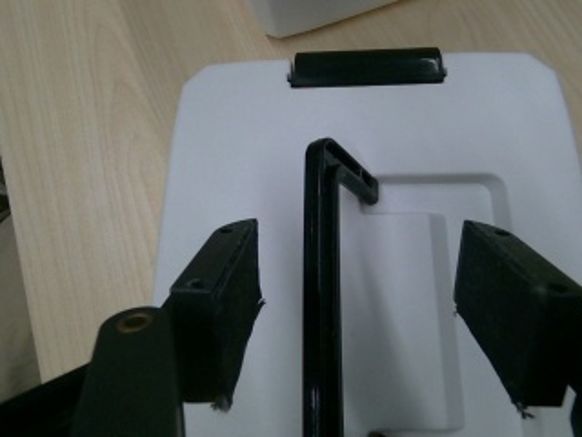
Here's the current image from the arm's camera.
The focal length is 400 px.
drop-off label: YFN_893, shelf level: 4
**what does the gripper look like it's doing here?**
it seems to be lining up to grab the black handle on the white lid.

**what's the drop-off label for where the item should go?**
the drop-off label is YFN_893.

**What's the 3D distance the spot at (366,66) to pixel (441,137)? Tell me briefly.**
47 millimeters

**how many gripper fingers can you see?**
two fingers

**In terms of depth, which comes first from the camera: the spot at (366,66) or pixel (551,252)? Answer in a sentence.**
That would be pixel (551,252).

**Find the difference in distance from the camera, pixel (148,31) versus pixel (217,319). Answer in a sentence.**
Pixel (148,31) is 163 millimeters farther back.

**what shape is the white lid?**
a rectangle with cut-off corners

